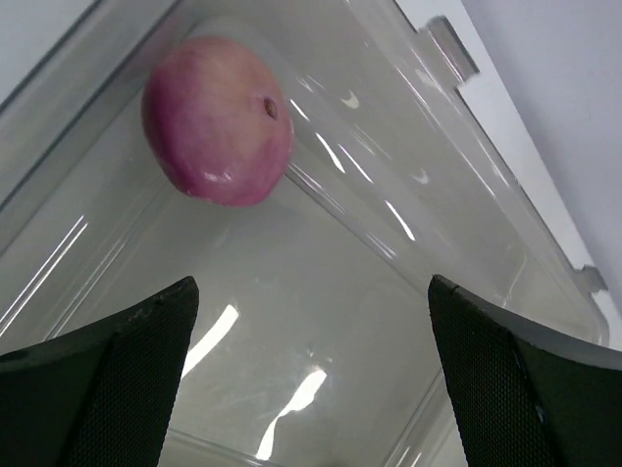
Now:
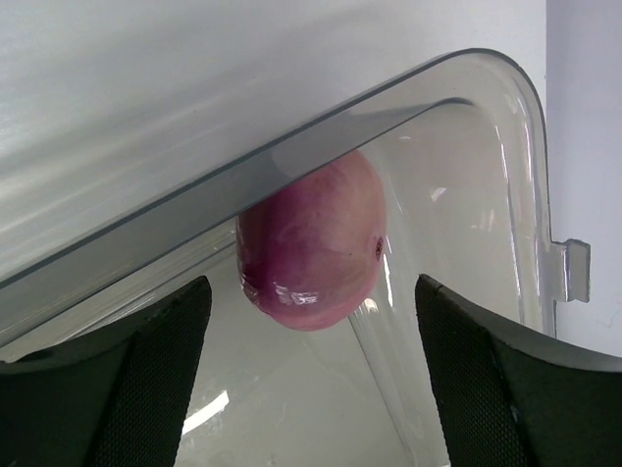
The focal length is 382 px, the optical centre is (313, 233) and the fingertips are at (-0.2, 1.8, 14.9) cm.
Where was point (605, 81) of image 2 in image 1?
out of view
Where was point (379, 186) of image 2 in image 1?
[245, 51]
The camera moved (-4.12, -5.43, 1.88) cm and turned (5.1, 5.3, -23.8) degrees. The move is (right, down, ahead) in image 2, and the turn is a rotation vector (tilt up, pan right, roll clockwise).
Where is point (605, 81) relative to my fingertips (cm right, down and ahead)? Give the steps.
Match in image 1: out of view, so can't triangulate
Estimated depth ≈ 24.8 cm
Right of the camera ≈ 19.3 cm
Down from the camera ≈ -9.9 cm
From the fingertips = (right, down, depth) − fingertips = (19.3, -9.9, 24.8) − (-0.2, 1.8, 14.9) = (19.5, -11.7, 9.9) cm
Is that point where the fingertips would close? no
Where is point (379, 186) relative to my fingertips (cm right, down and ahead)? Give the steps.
Match in image 1: (245, 51)
Lens distortion: small
Corrected for the turn = (245, 51) rotated by (-5.1, -5.3, 23.8) degrees = (283, 70)
Parallax in y = 70 − 186 = -116 px
Pixels from centre = 70 − 233 = -163 px
Depth = (focal length × move down − pixels from centre × move ahead) / parallax = (382 × (-5.43) − (-163) × 1.88) / (-116) = (-2074.26 − (-306.44)) / (-116) = -1767.82 / (-116) = 15.2 cm
Right of the camera = (x − centre x) × depth / focal length = (379 − 313) × 15.2 / 382 = 2.6 cm
Down from the camera = (y − centre y) × depth / focal length = (186 − 233) × 15.2 / 382 = -1.9 cm
From the fingertips = (right, down, depth) − fingertips = (2.6, -1.9, 15.2) − (-0.2, 1.8, 14.9) = (2.8, -3.7, 0.3) cm
Is that point where the fingertips would close? no
